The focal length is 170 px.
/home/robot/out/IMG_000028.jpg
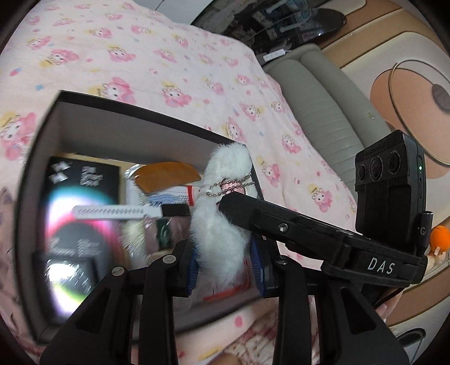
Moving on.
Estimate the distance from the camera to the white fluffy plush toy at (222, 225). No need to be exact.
10 cm.
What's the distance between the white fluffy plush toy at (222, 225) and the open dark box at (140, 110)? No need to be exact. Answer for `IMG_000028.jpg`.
17 cm.
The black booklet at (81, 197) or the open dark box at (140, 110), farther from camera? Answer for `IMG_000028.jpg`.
The open dark box.
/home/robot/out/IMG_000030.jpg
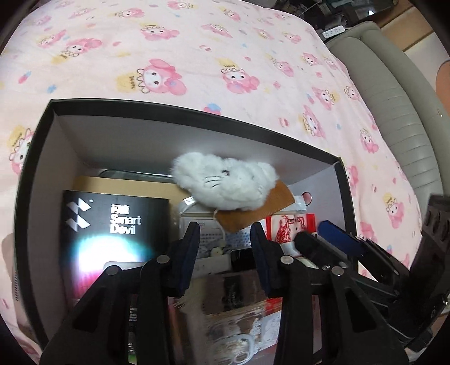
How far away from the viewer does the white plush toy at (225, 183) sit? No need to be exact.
15 cm.
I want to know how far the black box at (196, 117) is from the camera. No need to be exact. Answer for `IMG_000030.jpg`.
11 cm.
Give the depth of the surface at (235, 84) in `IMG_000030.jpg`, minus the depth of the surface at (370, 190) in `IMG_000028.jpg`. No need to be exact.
16 cm.
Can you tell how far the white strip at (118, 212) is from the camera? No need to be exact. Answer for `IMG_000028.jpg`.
17 cm.
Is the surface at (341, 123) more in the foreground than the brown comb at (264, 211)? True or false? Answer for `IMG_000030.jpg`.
False.
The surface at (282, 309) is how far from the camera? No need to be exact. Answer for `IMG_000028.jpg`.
5 cm.
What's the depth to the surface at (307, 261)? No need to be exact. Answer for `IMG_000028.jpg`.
38 cm.
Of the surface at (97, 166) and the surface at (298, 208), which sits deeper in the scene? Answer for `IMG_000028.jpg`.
The surface at (298, 208).
